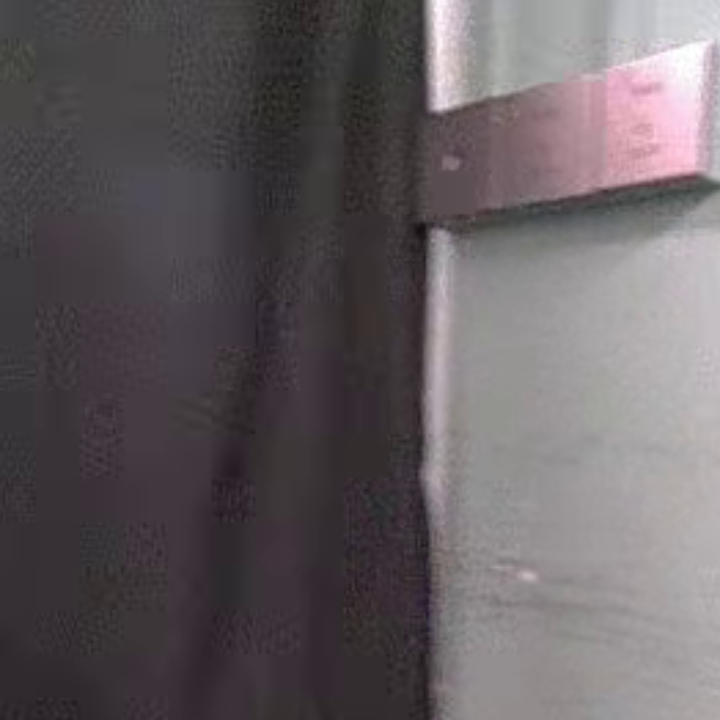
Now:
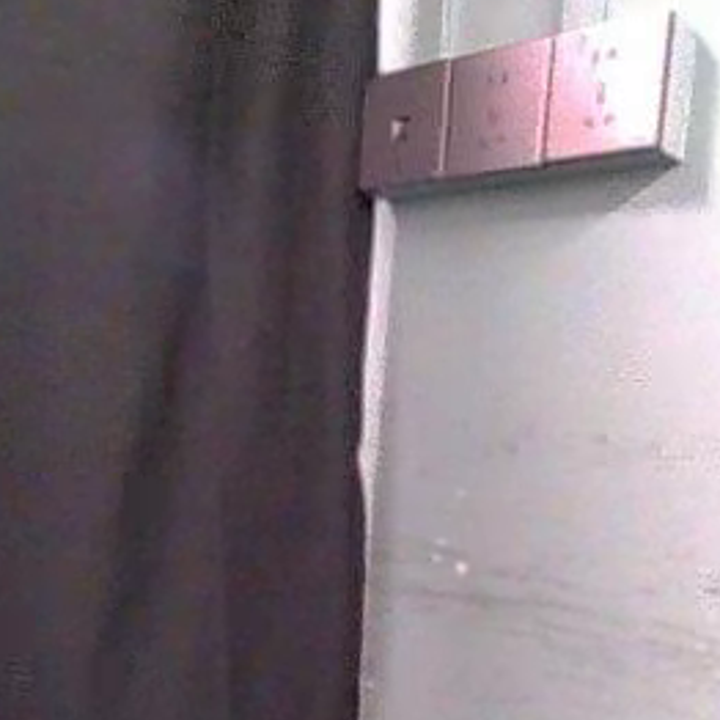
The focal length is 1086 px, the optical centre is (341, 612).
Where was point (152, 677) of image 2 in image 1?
[239, 687]
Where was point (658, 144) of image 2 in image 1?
[702, 170]
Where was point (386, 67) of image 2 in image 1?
[439, 107]
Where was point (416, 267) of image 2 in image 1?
[474, 293]
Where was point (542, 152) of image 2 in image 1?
[591, 181]
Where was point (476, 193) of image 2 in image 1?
[531, 220]
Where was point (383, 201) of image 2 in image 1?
[441, 232]
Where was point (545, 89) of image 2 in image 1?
[592, 122]
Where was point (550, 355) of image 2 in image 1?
[607, 372]
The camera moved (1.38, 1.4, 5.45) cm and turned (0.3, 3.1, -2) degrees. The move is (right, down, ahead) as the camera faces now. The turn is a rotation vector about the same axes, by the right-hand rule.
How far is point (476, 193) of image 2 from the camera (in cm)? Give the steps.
Match in image 1: (531, 220)
Lens distortion: small
With the camera's turn undone = (531, 220) rotated by (-0.3, -3.1, 2) degrees = (484, 235)
Parallax in y = 235 − 193 = 42 px
Pixels from centre = 235 − 612 = -377 px
Depth = (focal length × move down − pixels from centre × move ahead) / parallax = (1086 × 1.4 − (-377) × 5.45) / 42 = (1520.4 − (-2054.65)) / 42 = 3575.05 / 42 = 85.1 cm
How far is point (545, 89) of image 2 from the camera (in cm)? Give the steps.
Match in image 1: (592, 122)
Lens distortion: small
With the camera's turn undone = (592, 122) rotated by (-0.3, -3.1, 2) degrees = (547, 142)
Parallax in y = 142 − 89 = 53 px
Pixels from centre = 142 − 612 = -470 px
Depth = (focal length × move down − pixels from centre × move ahead) / parallax = (1086 × 1.4 − (-470) × 5.45) / 53 = (1520.4 − (-2561.5)) / 53 = 4081.9 / 53 = 77.0 cm
